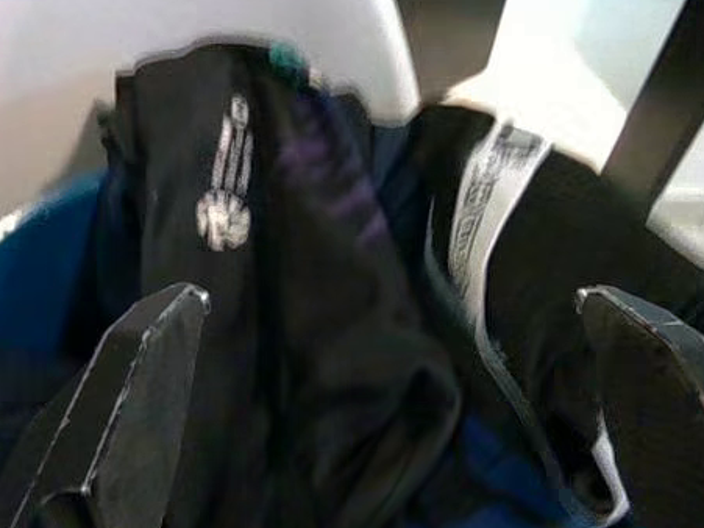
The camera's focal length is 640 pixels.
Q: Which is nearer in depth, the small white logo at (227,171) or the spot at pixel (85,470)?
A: The spot at pixel (85,470)
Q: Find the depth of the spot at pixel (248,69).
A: ~35.2 cm
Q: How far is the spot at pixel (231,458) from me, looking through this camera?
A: ~22.3 cm
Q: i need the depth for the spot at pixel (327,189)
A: ~29.8 cm
